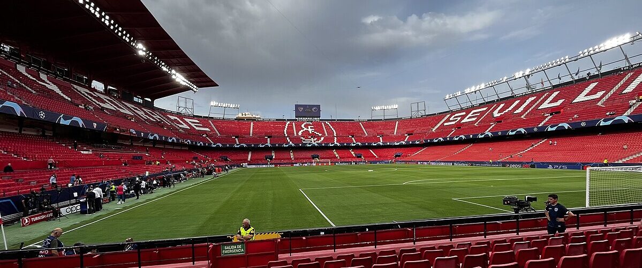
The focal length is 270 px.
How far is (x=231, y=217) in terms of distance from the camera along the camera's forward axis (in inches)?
509

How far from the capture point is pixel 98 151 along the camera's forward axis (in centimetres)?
3041

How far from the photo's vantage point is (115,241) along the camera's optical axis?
9867mm

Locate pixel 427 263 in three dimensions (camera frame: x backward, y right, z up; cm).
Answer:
(-423, 166, -203)

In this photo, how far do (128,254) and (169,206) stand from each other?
11.6 m

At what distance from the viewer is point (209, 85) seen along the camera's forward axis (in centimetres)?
5419

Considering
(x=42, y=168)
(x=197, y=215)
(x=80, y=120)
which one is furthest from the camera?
(x=80, y=120)

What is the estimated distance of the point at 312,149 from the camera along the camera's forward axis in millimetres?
76438

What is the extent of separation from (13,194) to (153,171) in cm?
1809

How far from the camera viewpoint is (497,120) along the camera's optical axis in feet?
191

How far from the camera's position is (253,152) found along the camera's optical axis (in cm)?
7275

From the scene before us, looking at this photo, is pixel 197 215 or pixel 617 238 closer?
pixel 617 238

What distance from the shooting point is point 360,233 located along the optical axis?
23.4 ft

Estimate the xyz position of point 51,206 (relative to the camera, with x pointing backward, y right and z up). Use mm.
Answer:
(-14227, -14170, -3781)

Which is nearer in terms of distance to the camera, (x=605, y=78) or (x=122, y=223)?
(x=122, y=223)

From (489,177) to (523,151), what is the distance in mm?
25977

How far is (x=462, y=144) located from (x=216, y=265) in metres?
68.0

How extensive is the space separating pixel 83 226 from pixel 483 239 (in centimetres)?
1569

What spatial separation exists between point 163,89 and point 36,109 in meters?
32.8

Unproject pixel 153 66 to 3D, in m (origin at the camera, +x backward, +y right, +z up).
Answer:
(-40.81, -25.25, 10.20)

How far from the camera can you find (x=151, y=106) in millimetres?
58219

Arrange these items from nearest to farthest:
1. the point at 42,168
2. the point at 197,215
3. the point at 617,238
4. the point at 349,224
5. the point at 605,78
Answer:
the point at 617,238
the point at 349,224
the point at 197,215
the point at 42,168
the point at 605,78

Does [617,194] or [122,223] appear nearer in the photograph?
[122,223]
